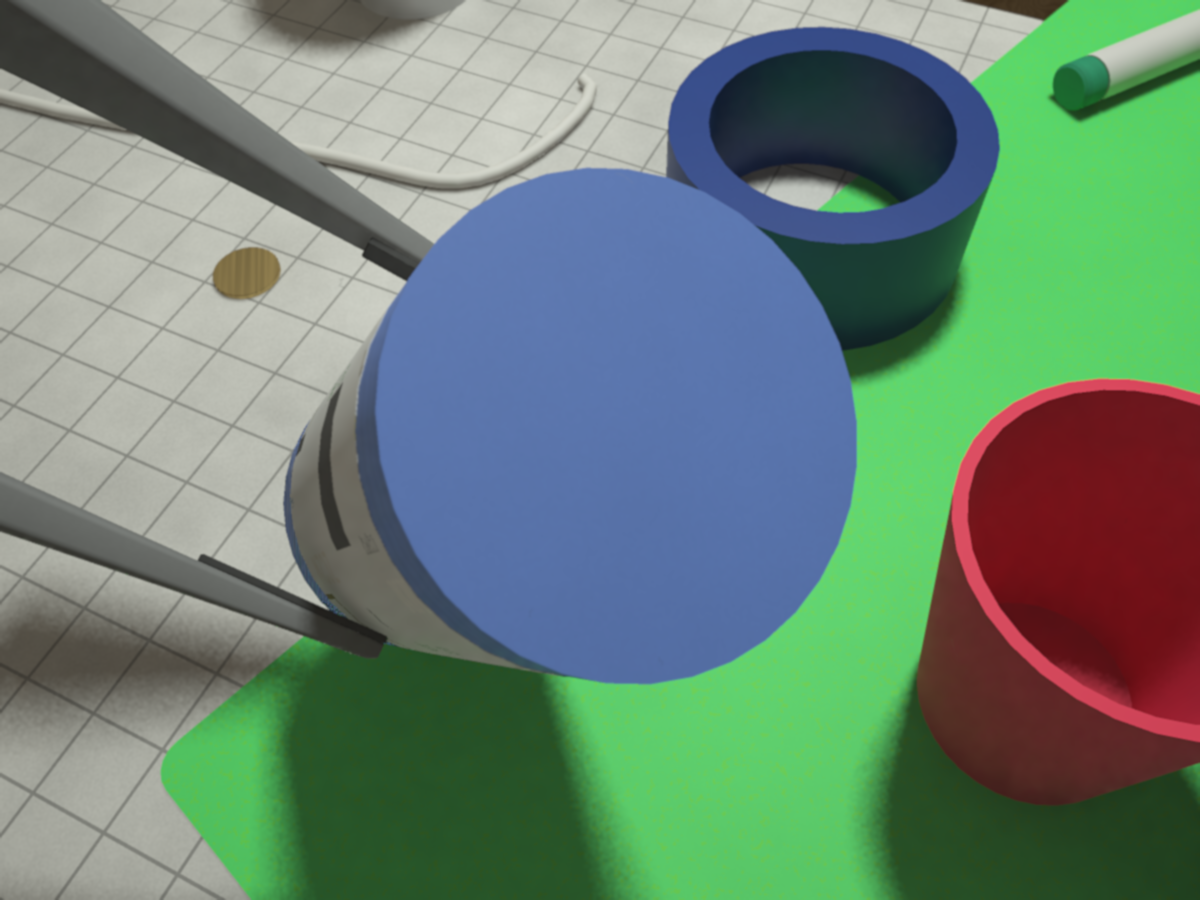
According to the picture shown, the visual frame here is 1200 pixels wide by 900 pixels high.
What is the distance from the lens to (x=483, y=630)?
12.1 centimetres

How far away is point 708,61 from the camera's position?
34.4cm

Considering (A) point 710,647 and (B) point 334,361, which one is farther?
(B) point 334,361

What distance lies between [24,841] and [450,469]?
0.673 ft

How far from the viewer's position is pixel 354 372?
0.14 m

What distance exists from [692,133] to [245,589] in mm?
206

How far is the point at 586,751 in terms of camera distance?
0.27m

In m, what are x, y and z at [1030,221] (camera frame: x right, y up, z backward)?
(0.150, 0.080, -0.367)

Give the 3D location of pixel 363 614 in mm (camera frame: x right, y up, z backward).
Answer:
(-42, -30, -188)

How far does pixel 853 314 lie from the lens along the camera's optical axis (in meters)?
0.32

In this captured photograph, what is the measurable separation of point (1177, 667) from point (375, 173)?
30.0 centimetres

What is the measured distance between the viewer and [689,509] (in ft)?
0.44

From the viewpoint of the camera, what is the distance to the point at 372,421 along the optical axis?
0.401ft

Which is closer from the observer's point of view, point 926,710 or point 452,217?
point 926,710

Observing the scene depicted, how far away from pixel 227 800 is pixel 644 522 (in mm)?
181

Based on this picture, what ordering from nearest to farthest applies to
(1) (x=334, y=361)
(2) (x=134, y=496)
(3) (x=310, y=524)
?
(3) (x=310, y=524)
(2) (x=134, y=496)
(1) (x=334, y=361)

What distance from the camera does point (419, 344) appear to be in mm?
123
